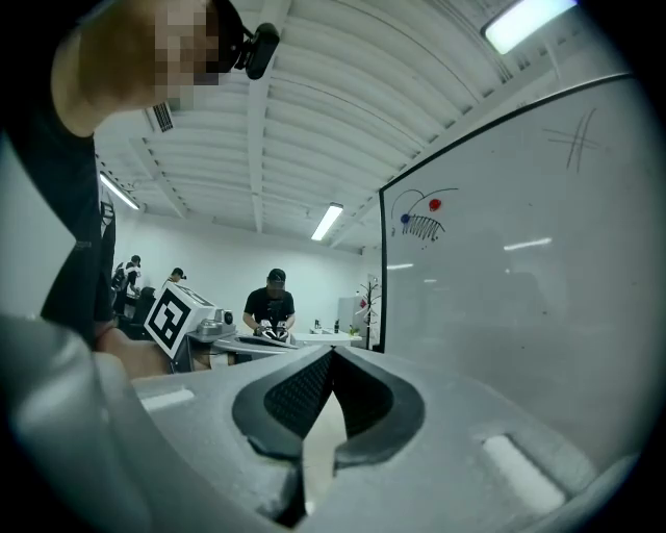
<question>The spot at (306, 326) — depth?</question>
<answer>About 3.23 m</answer>
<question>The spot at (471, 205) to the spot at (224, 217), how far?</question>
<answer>About 3.97 m</answer>
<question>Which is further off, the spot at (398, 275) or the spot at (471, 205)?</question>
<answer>The spot at (398, 275)</answer>
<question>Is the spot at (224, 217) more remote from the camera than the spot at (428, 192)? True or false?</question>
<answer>True</answer>
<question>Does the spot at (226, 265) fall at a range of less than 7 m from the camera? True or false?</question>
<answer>True</answer>
